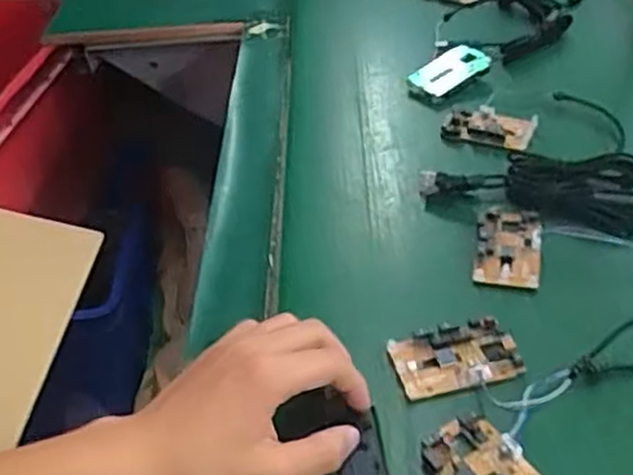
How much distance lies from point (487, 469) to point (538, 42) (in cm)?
52.7

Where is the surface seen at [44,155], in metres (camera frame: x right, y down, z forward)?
(-0.436, -0.132, 1.185)

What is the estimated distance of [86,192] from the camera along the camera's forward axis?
1.343 m

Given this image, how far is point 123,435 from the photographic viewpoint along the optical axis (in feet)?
1.275

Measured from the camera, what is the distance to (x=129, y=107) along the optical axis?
51.76 inches

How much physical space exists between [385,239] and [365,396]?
0.175 m

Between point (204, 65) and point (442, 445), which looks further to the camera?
point (204, 65)

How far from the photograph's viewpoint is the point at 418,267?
0.551 m

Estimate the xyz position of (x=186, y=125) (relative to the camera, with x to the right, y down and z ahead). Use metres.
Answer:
(-0.240, -0.207, 1.366)

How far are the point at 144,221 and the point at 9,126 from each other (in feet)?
1.328

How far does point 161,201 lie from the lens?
4.505 ft

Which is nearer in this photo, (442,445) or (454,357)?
(442,445)

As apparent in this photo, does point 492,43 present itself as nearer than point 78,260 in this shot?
No

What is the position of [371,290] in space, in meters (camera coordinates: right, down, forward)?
(0.040, 0.038, 0.542)

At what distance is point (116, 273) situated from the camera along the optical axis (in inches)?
54.05

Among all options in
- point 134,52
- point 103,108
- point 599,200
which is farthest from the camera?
point 103,108

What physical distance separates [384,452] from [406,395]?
0.137 feet

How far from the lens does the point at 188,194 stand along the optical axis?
4.494 feet

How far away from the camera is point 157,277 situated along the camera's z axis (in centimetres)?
136.3

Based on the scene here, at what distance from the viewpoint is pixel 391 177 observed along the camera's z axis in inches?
25.22

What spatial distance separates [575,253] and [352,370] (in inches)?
8.51

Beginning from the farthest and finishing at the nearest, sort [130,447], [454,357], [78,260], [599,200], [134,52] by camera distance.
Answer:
1. [134,52]
2. [78,260]
3. [599,200]
4. [454,357]
5. [130,447]

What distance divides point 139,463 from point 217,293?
0.588ft
